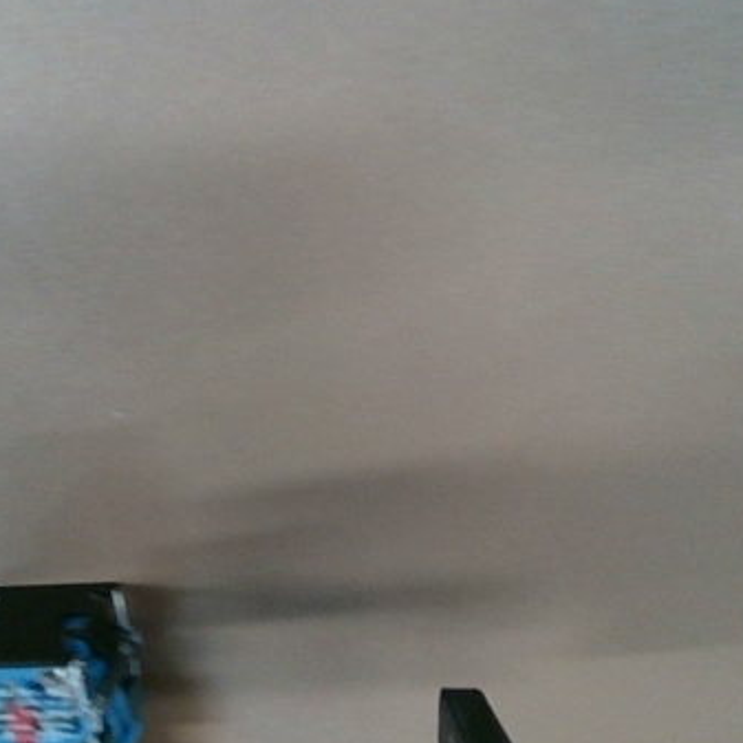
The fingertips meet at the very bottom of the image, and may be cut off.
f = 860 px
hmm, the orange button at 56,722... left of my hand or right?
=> left
